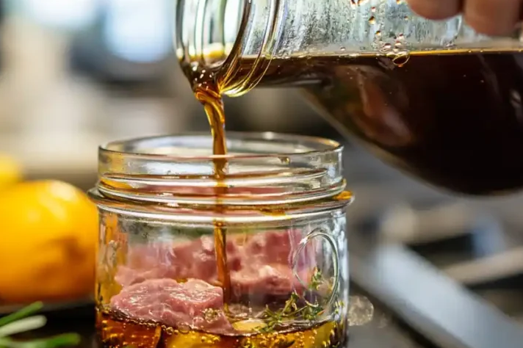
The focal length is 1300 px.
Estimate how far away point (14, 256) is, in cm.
54.5
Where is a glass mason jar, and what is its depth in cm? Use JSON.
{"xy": [228, 282], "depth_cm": 42.9}
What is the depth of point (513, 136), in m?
0.492
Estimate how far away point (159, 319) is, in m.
0.422
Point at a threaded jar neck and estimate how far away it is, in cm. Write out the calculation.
Pixel: (231, 196)
Endpoints: (99, 178), (343, 178)
Size in the image = 343 - 99 = 244 px
True size: about 8.3 cm
Depth = focal length * true size / size in the image = 1300 * 8.3 / 244 = 44.2 cm
